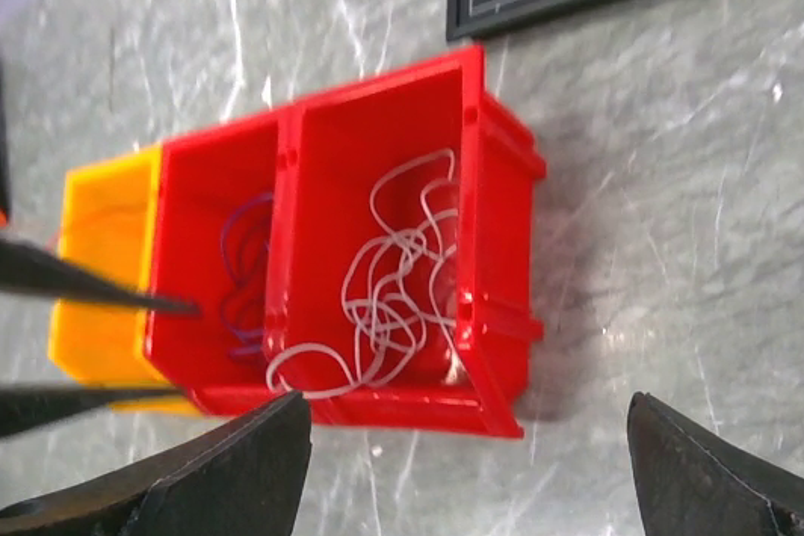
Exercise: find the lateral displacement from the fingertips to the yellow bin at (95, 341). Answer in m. 0.297 m left.
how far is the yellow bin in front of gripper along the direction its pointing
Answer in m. 0.198 m.
